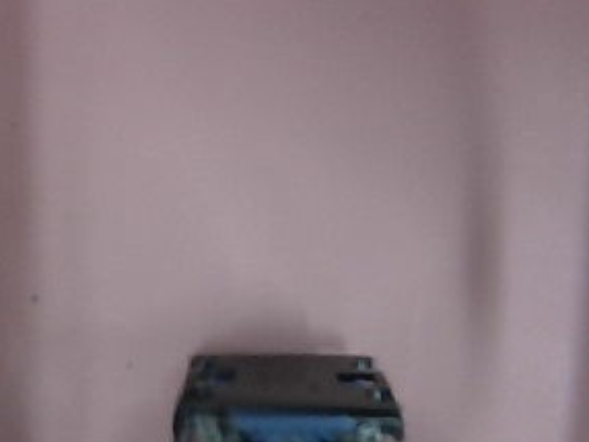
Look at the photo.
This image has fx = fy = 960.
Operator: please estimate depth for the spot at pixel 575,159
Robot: The spot at pixel 575,159 sits about 0.173 meters away.
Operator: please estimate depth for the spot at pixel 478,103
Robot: The spot at pixel 478,103 sits about 0.169 meters away.
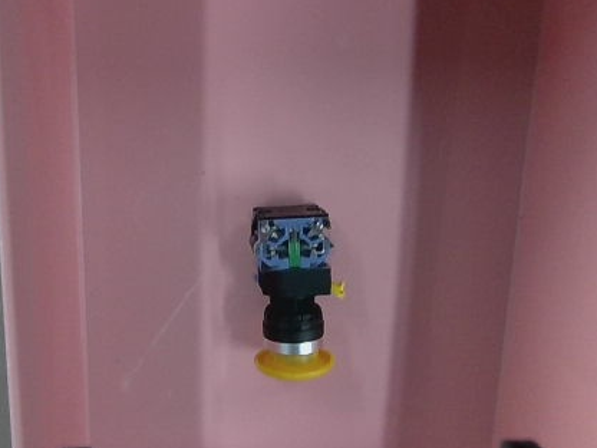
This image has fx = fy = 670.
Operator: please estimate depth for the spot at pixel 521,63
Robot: The spot at pixel 521,63 sits about 0.326 meters away.
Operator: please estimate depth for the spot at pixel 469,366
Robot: The spot at pixel 469,366 sits about 0.359 meters away.
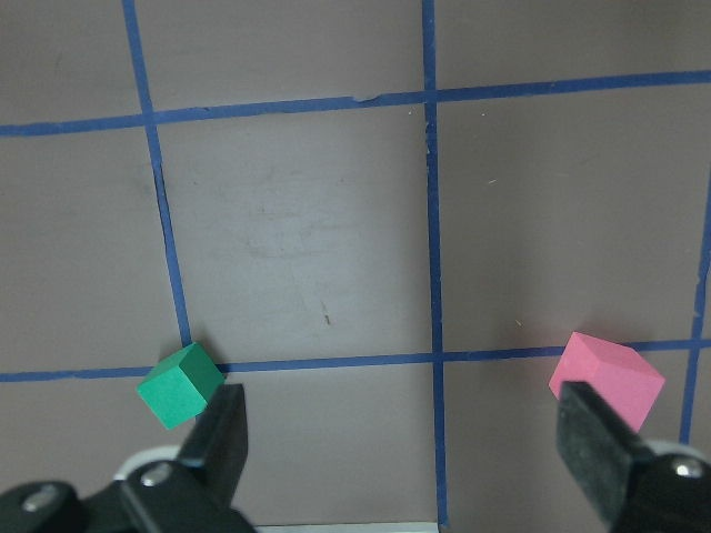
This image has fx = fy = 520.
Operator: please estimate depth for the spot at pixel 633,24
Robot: The spot at pixel 633,24 sits about 0.410 meters away.
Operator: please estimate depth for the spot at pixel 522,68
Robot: The spot at pixel 522,68 sits about 0.421 meters away.
